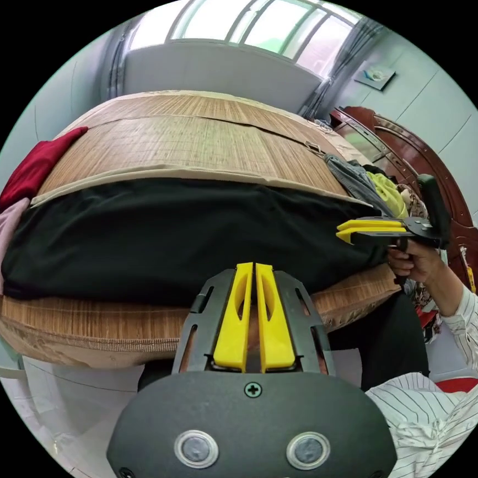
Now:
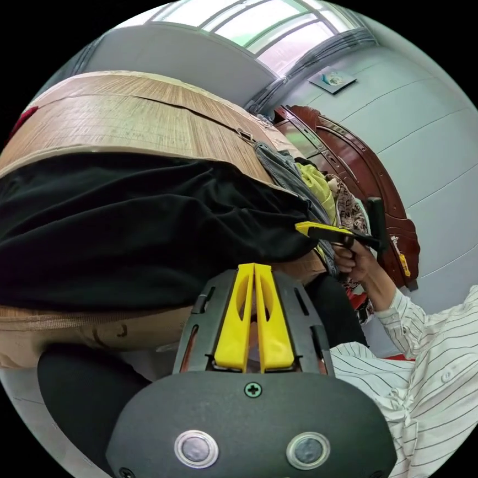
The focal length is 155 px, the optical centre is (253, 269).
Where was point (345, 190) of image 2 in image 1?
[418, 202]
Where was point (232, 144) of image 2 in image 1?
[305, 160]
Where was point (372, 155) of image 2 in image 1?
[432, 154]
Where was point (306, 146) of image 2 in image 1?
[367, 146]
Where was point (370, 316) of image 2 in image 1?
[435, 335]
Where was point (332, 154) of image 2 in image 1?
[395, 155]
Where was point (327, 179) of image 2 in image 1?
[399, 190]
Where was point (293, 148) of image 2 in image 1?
[356, 152]
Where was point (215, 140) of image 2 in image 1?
[290, 158]
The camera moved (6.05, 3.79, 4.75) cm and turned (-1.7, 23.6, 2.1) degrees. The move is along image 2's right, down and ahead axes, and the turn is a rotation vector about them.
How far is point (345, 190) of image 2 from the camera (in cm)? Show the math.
Same point in image 1: (418, 202)
Lens distortion: too large to triangulate
Depth ≈ 61.3 cm
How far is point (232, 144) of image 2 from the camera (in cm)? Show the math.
Same point in image 1: (305, 160)
Lens distortion: too large to triangulate
Depth ≈ 52.7 cm
